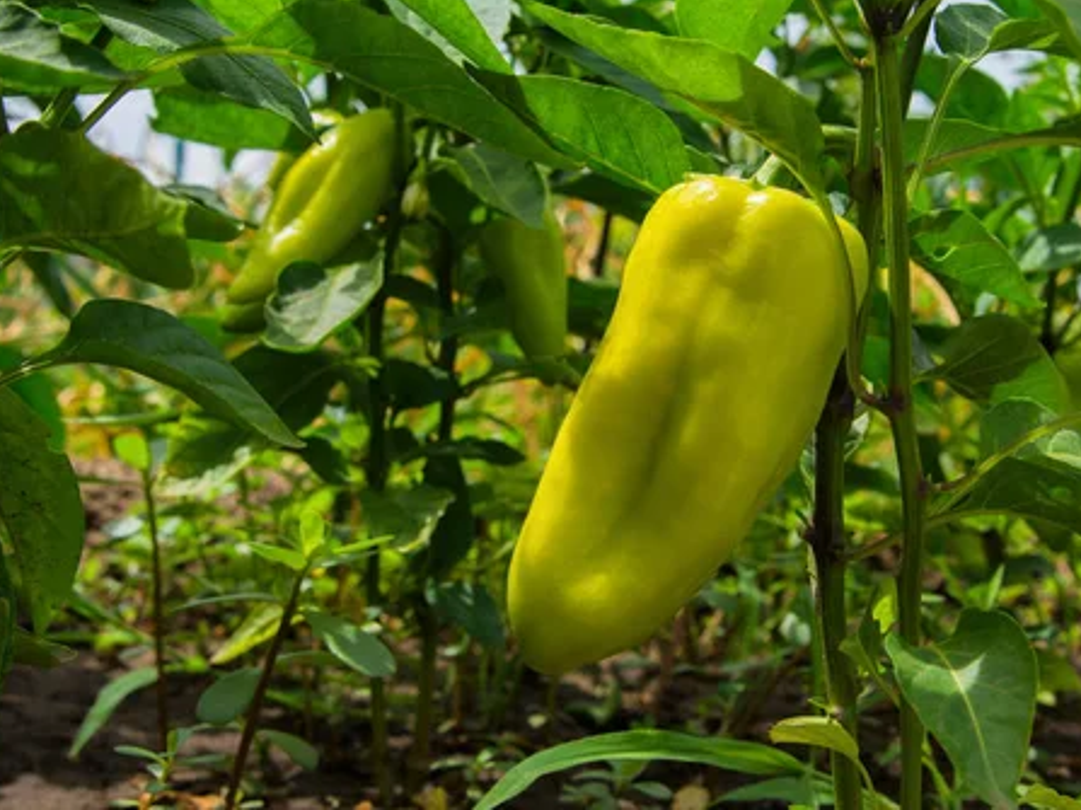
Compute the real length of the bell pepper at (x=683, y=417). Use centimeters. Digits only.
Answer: 13.4
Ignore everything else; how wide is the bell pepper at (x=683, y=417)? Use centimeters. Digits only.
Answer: 5.6
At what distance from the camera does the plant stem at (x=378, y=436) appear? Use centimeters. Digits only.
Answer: 89.5
